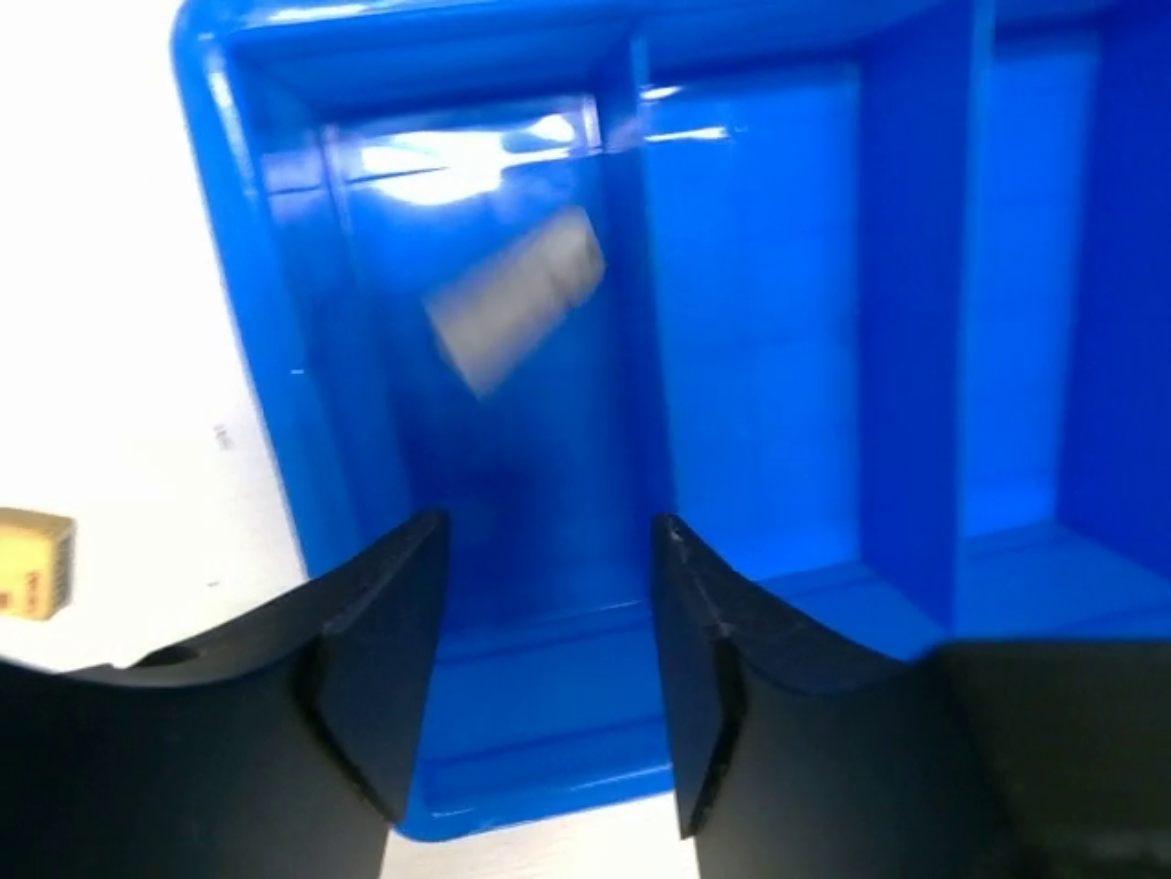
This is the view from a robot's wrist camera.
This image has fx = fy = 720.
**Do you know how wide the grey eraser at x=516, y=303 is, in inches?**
1.2

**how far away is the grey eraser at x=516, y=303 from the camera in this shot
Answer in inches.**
8.5

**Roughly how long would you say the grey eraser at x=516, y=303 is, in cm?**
5.7

